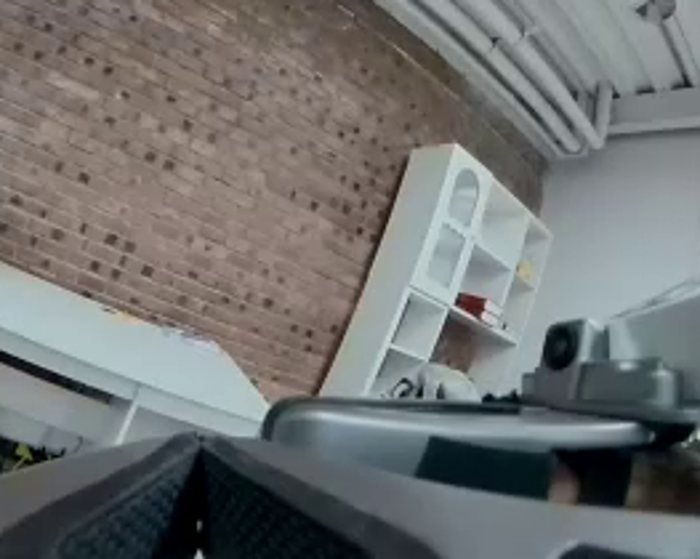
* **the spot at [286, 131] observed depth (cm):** 169.6
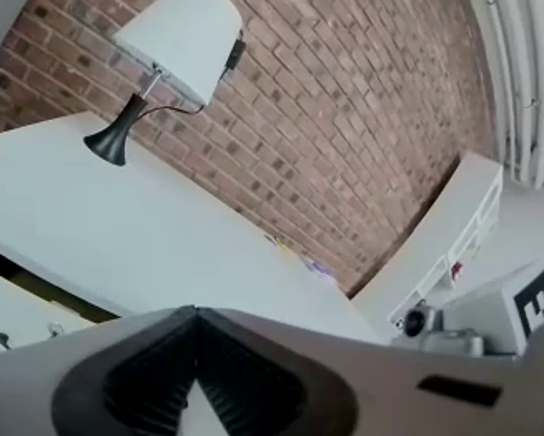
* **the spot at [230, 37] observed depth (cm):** 38.0
